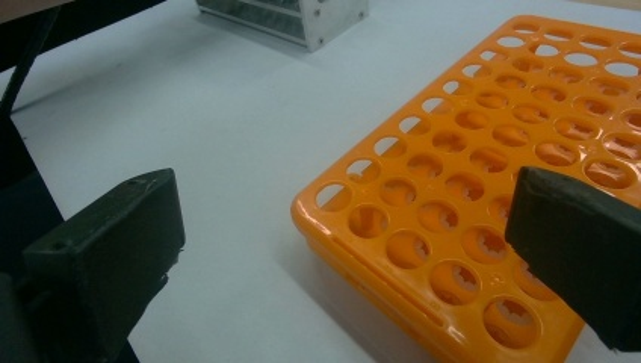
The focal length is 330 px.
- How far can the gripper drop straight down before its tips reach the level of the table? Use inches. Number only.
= 3.5
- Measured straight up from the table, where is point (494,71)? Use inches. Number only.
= 1.9
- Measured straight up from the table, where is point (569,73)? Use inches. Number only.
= 1.9
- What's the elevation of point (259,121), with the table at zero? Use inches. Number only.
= 0.0
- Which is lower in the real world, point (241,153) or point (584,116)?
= point (241,153)
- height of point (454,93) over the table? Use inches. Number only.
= 1.9
